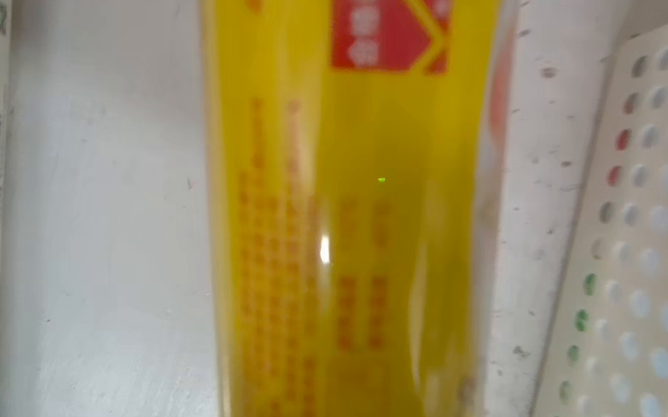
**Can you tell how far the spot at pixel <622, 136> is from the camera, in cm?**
20

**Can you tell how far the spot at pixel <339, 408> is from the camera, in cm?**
7

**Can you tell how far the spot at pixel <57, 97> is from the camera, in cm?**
18

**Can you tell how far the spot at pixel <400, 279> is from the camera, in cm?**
6

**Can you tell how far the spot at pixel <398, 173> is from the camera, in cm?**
6

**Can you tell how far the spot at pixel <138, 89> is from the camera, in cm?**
19

